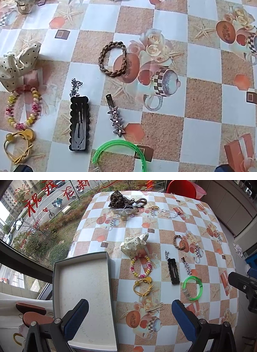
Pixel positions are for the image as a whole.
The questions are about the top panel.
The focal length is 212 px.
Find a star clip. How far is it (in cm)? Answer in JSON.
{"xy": [115, 117], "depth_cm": 31.1}
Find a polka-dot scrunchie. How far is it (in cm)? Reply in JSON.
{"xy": [17, 65], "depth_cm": 28.8}
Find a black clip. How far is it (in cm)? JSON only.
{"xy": [78, 122], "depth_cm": 31.0}
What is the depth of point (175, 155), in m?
0.297
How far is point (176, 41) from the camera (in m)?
0.347
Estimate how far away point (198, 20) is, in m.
0.360
